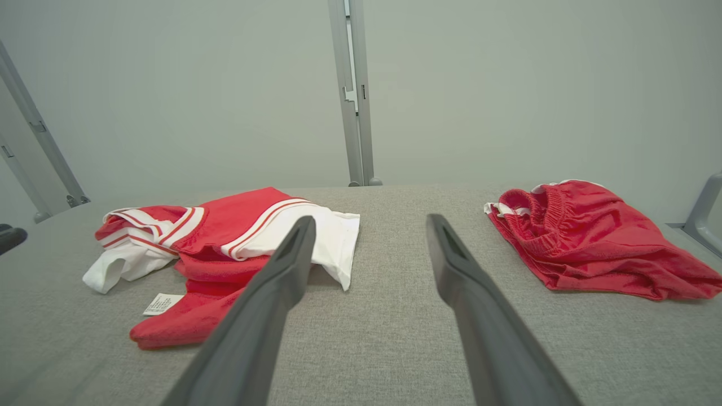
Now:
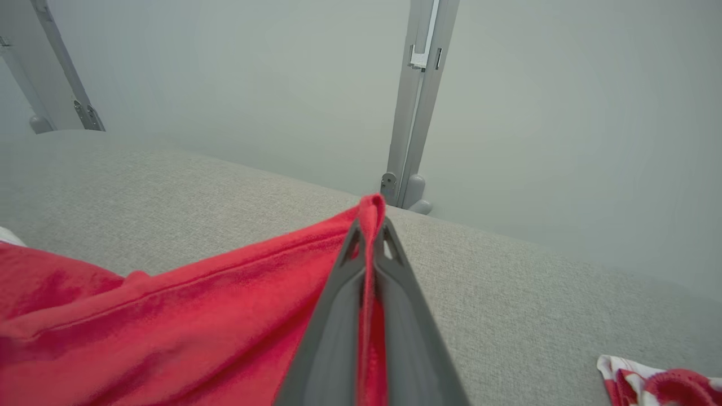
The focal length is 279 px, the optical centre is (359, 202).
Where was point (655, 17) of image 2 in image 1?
[486, 33]
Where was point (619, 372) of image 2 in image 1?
[491, 205]
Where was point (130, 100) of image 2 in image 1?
[124, 180]
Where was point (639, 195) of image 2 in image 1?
[528, 147]
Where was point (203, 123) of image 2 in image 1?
[193, 184]
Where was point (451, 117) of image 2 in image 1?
[384, 129]
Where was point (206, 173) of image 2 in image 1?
[223, 194]
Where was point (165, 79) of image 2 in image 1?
[156, 155]
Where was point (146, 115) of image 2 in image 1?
[140, 190]
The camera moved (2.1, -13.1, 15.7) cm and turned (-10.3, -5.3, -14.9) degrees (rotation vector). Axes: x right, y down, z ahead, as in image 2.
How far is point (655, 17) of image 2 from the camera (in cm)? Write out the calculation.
Same point in image 1: (486, 33)
Lens distortion: too large to triangulate
Depth ≈ 37.6 cm
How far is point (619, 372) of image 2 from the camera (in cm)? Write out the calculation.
Same point in image 1: (491, 205)
Lens distortion: too large to triangulate
Depth ≈ 19.3 cm
